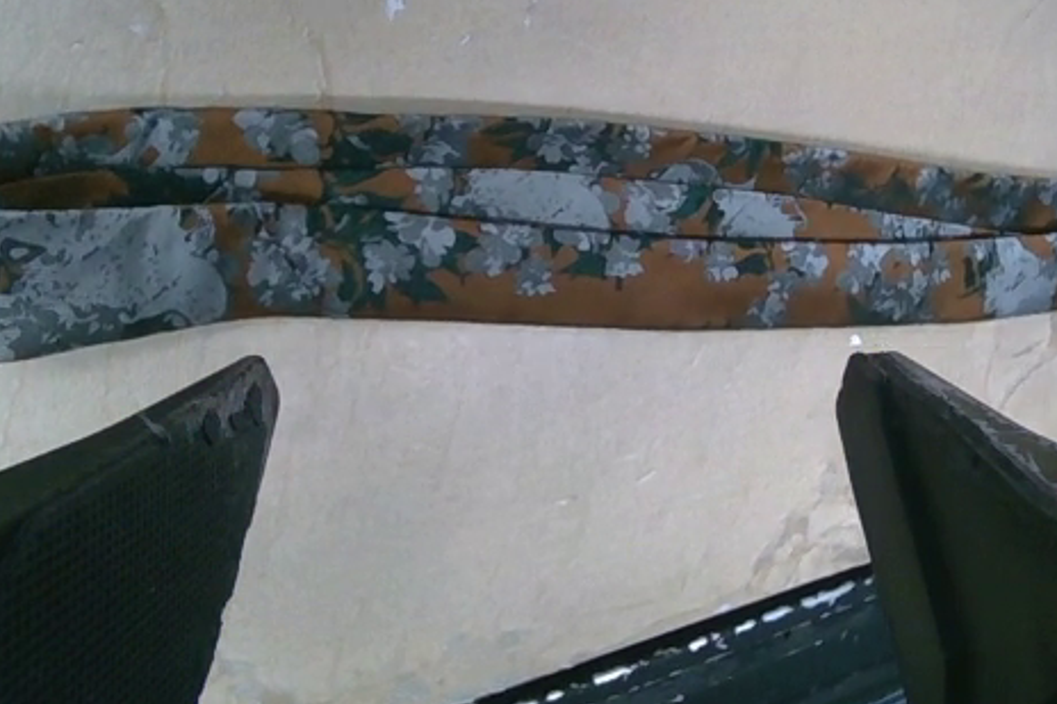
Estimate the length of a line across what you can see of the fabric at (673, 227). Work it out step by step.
Real size ≈ 6.4 cm
Edge pixels: (669, 130), (678, 328)
Size in the image = √((678 − 669)² + (328 − 130)²) = 198 px
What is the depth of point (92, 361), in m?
0.250
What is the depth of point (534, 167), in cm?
29.1
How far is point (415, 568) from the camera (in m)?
0.303
